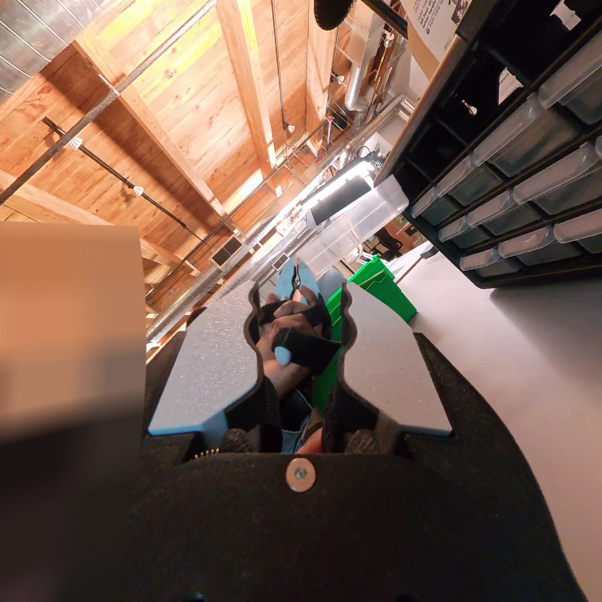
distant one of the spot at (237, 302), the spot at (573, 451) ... spot at (573, 451)
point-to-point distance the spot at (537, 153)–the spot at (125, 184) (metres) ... 3.654
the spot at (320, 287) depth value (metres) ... 1.213
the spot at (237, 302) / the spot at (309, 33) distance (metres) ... 4.846
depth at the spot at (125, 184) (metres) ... 2.869
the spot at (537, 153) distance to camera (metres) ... 0.186
